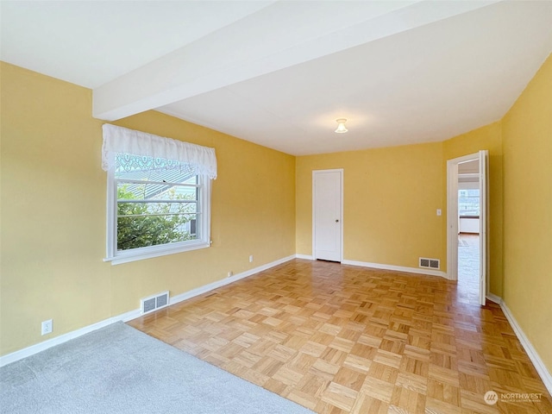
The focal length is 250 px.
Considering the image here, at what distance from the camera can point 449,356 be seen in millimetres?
2143

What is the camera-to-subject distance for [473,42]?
5.54 ft

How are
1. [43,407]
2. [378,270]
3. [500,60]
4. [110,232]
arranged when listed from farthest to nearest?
1. [378,270]
2. [110,232]
3. [500,60]
4. [43,407]

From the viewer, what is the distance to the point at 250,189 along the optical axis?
4562mm

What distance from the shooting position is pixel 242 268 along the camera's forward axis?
4.42 metres

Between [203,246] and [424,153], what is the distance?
4186mm

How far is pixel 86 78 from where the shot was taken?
2.27 m

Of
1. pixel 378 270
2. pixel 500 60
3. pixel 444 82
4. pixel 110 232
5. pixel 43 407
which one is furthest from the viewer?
pixel 378 270

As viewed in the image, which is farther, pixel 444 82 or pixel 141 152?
pixel 141 152

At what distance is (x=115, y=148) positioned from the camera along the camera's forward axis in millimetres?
2592

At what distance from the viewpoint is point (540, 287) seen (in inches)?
79.5

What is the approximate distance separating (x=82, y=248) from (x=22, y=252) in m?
0.42

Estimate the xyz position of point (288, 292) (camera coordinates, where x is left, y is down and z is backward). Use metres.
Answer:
(-0.18, 1.27, -3.72)

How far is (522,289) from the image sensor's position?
246 centimetres

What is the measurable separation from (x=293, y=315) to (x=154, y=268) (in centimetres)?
177

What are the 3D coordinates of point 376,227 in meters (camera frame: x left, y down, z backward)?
(-2.02, 0.41, -5.07)

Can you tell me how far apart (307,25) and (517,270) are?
313 centimetres

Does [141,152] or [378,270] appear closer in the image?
[141,152]

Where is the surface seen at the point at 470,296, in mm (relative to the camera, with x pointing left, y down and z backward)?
(-2704, 1241, -3506)

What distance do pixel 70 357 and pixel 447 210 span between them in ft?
17.4

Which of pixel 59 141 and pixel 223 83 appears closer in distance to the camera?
pixel 223 83

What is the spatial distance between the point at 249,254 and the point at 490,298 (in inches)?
142

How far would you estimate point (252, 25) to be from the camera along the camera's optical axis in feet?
4.77
